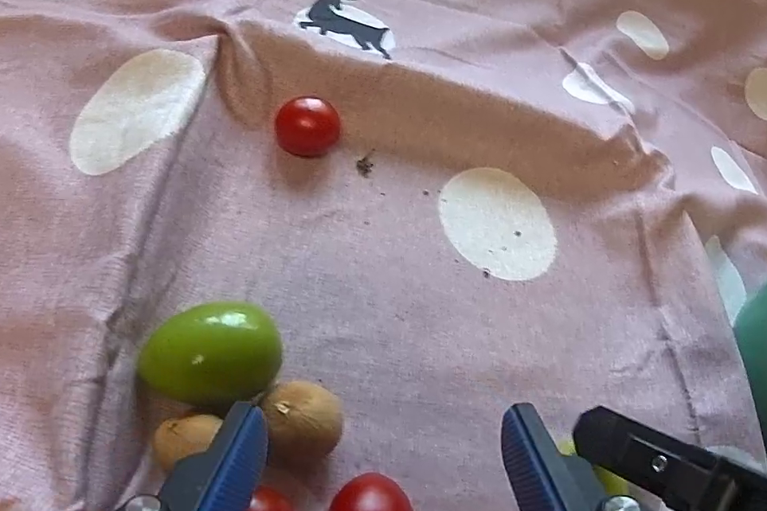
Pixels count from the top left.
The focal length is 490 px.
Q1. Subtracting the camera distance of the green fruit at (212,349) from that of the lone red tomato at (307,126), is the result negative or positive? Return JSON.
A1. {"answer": "positive"}

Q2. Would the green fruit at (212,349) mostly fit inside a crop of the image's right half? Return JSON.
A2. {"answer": "no"}

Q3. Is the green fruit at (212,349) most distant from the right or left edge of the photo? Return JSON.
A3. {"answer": "right"}

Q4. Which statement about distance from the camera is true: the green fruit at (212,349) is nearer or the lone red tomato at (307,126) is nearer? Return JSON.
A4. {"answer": "the green fruit is nearer"}

